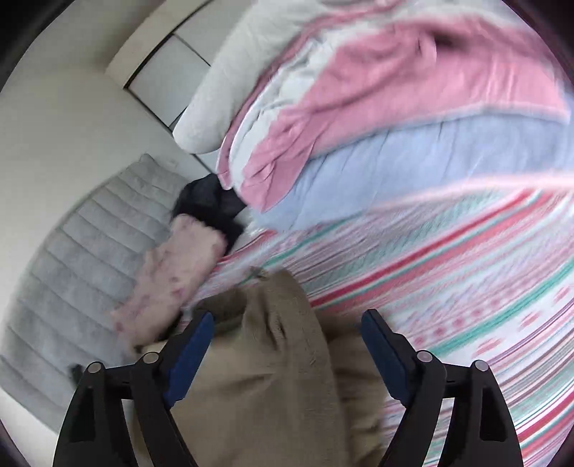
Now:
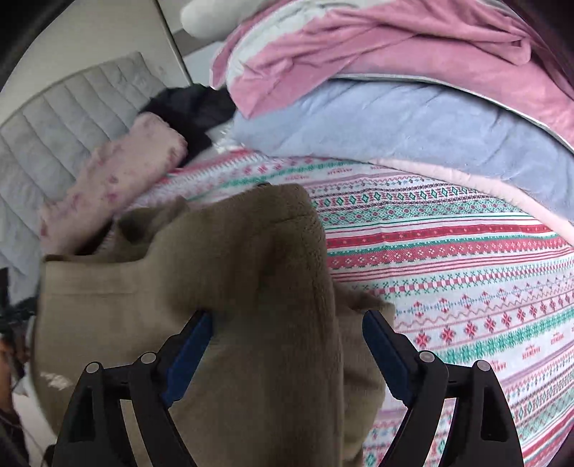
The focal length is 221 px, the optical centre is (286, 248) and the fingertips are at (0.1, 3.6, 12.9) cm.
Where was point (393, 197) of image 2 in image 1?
[386, 236]
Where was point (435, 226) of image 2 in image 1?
[422, 246]
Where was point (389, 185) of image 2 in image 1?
[381, 226]
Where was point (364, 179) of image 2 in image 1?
[361, 230]
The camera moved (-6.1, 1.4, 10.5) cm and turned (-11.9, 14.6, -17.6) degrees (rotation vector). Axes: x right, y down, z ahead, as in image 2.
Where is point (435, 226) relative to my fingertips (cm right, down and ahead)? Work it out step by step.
Match in image 1: (422, 246)
Lens distortion: too large to triangulate
Estimated depth ≈ 22.9 cm
Right of the camera ≈ 18.5 cm
Down from the camera ≈ -2.7 cm
Offset = (right, down, depth) - fingertips = (18.5, -2.7, 22.9) - (0.1, 3.6, 12.9) = (18.4, -6.3, 10.0) cm
Would the fingertips close on that exact spot? no
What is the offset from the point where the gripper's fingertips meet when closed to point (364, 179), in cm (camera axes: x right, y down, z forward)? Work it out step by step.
Match in image 1: (361, 230)
Lens distortion: too large to triangulate
Estimated depth ≈ 29.6 cm
Right of the camera ≈ 11.3 cm
Down from the camera ≈ -9.9 cm
Offset = (right, down, depth) - fingertips = (11.3, -9.9, 29.6) - (0.1, 3.6, 12.9) = (11.2, -13.5, 16.7) cm
Would the fingertips close on that exact spot? no
